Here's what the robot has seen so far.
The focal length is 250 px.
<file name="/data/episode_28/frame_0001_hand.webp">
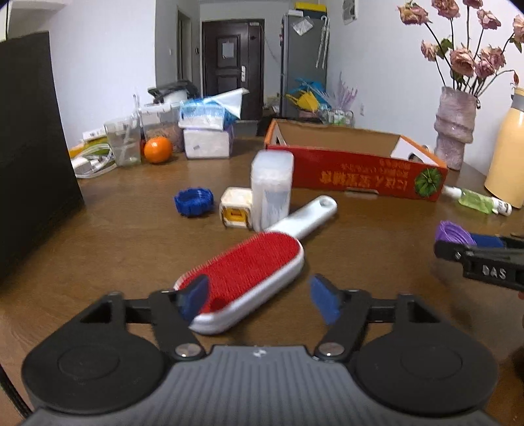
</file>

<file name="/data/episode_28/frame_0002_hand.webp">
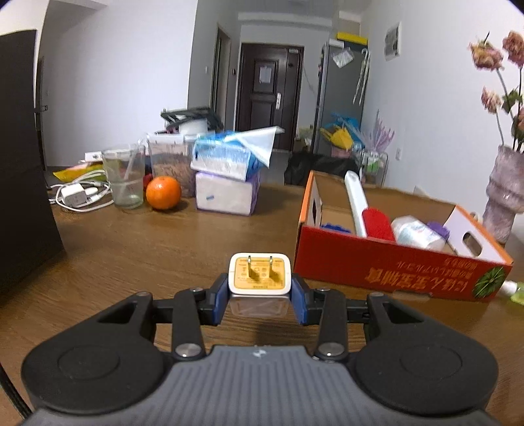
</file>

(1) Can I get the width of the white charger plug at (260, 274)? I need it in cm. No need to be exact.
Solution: 3
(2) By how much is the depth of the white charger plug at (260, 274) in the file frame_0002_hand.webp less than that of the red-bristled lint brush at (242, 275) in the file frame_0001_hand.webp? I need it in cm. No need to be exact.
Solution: 7
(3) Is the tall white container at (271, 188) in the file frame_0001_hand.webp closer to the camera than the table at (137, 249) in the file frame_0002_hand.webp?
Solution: Yep.
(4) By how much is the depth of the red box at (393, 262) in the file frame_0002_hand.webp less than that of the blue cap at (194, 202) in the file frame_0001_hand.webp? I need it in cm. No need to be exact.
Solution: 9
